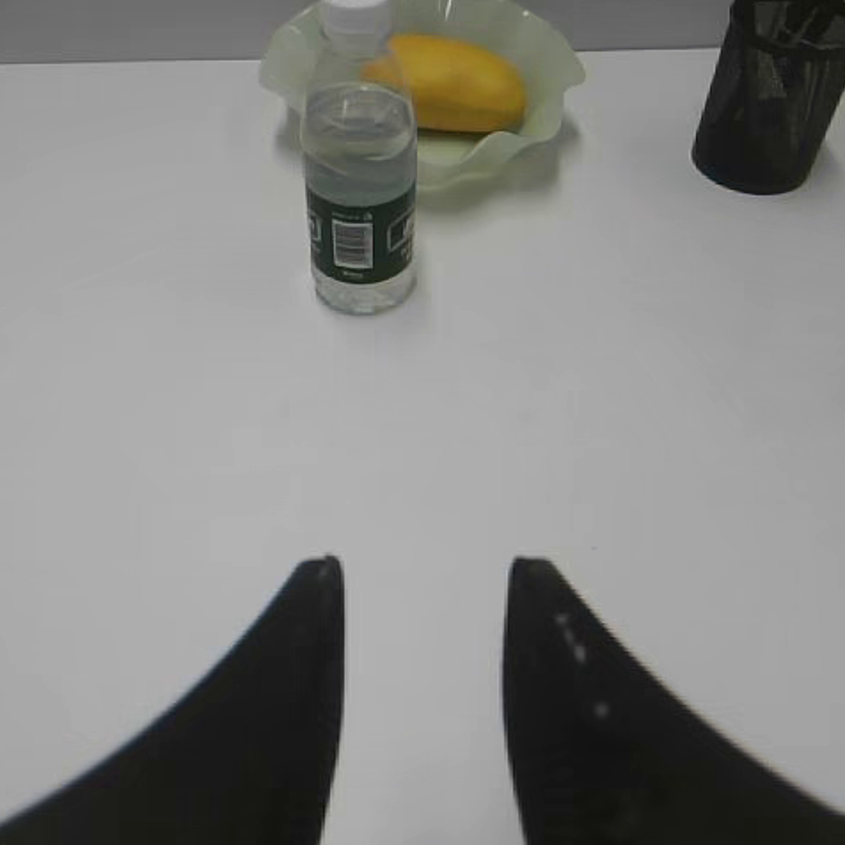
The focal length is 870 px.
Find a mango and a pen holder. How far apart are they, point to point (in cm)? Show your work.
Mango: pixel (453, 87), depth ≈ 58.0 cm
Pen holder: pixel (771, 91), depth ≈ 52.9 cm
Gap in the image plane ≈ 18.9 cm
Depth gap = 58.0 - 52.9 = 5.1 cm
Straight-line distance = √(gap in the image plane² + depth gap²) = √(18.9² + 5.1²) = 19.6 cm
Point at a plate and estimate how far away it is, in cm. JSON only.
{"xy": [535, 125], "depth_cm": 58.2}
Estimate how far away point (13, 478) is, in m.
0.42
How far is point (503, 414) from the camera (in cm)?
45.1
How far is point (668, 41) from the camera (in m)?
0.70
